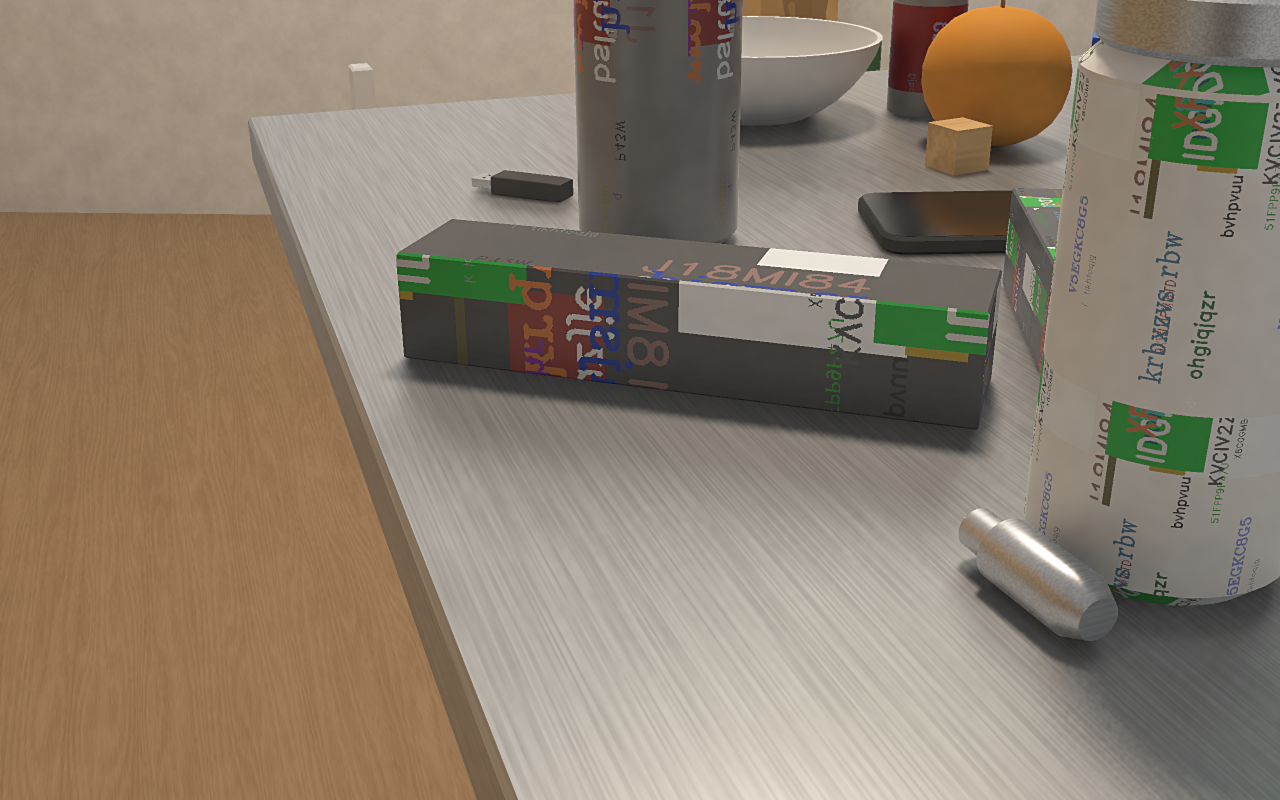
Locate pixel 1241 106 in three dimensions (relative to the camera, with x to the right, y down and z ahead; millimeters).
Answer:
(126, -62, 289)

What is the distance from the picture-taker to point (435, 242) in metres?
0.492

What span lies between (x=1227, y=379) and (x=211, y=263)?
2.933 metres

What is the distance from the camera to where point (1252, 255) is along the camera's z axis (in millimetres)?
301

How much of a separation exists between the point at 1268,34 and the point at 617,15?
319 millimetres

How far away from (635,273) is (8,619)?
152.4cm

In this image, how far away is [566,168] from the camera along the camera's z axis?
2.453 ft

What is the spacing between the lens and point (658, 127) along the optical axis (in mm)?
574

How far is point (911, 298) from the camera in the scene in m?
0.435

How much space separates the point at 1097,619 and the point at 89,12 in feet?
10.936

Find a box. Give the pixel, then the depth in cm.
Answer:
(705, 318), 45.4 cm

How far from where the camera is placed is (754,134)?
81.8 centimetres

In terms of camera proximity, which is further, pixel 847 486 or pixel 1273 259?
pixel 847 486

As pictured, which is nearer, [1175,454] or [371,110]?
[1175,454]

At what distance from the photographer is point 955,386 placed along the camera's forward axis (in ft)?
1.428

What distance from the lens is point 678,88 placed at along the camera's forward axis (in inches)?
22.39

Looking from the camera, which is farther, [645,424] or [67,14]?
[67,14]

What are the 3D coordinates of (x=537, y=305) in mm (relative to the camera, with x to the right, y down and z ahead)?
(-35, -32, 472)
